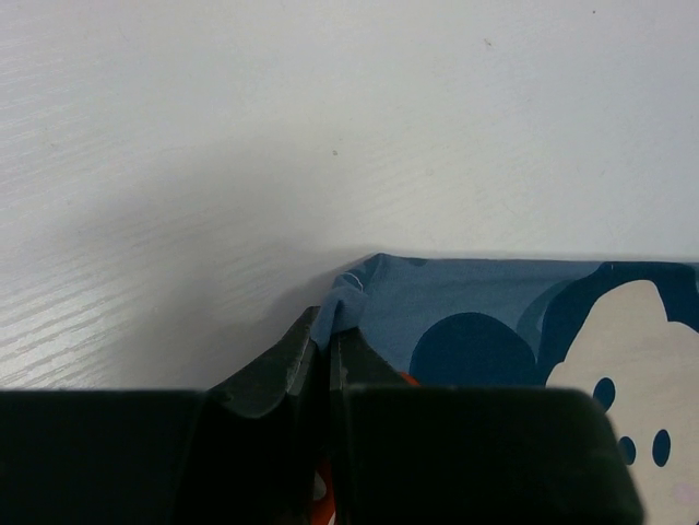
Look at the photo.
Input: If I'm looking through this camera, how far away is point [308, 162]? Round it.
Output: about 16 cm
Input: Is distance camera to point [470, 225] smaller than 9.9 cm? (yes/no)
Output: no
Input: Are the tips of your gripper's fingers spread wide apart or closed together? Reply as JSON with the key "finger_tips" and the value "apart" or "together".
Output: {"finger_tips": "together"}
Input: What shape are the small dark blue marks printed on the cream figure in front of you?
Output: They are oval.
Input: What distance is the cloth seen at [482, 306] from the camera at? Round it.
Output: about 18 cm
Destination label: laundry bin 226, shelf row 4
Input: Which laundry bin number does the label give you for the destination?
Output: The label gives laundry bin 226.
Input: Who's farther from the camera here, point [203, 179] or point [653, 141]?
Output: point [653, 141]
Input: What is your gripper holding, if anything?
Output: The gripper is pinching a corner of a blue printed cloth.
